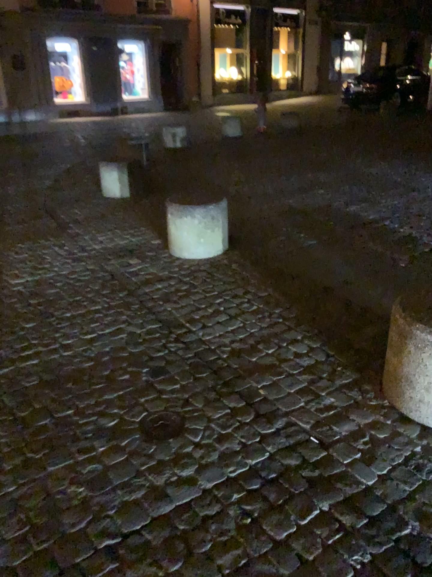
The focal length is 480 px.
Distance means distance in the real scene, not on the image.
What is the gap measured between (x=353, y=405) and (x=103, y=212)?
358cm

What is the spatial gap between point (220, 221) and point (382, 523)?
2.59m

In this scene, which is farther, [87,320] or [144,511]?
[87,320]

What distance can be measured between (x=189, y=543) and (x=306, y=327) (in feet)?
4.82

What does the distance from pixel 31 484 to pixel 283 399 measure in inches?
41.9

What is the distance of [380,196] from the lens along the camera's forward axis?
4980 millimetres

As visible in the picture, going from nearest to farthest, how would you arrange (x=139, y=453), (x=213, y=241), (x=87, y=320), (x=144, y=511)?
1. (x=144, y=511)
2. (x=139, y=453)
3. (x=87, y=320)
4. (x=213, y=241)

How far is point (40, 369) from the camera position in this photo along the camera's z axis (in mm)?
2334

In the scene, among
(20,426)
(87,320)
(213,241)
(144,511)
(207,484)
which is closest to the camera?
(144,511)

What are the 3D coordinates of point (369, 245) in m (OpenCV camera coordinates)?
(1.22, -0.29, 3.79)

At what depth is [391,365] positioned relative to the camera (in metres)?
2.01

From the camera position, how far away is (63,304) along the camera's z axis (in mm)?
3012

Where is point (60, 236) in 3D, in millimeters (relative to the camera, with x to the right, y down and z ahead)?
(-1366, -402, 4234)

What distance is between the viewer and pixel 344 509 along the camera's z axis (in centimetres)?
158

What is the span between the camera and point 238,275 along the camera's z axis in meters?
3.38

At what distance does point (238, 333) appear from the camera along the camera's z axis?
265 cm

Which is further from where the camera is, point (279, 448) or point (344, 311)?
point (344, 311)

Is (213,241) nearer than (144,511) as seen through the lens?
No

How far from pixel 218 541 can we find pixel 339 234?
3037 millimetres

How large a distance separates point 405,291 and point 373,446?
2.59 feet

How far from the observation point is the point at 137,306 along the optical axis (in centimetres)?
297

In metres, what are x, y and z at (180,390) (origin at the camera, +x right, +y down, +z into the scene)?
(-0.16, 0.49, 2.18)

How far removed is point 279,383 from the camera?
223 cm
